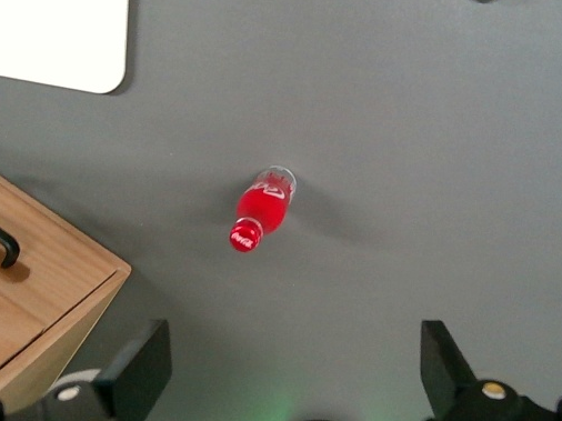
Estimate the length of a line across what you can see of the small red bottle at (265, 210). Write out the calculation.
Actual size ≈ 4.8 cm
Opposite edges: (241, 199), (282, 219)
Size in the image = √((282 − 241)² + (219 − 199)²) = 46 px
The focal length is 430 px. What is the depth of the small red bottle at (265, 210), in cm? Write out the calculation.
Distance from the camera = focal length × actual size ÷ size in the image = 430 × 4.8 ÷ 46 = 44.9 cm
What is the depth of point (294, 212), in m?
0.59
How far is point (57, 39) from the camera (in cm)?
53.8
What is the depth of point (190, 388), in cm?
68.0
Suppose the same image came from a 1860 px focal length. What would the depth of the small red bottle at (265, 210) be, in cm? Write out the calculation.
Distance from the camera = focal length × actual size ÷ size in the image = 1860 × 4.8 ÷ 46 = 194.1 cm
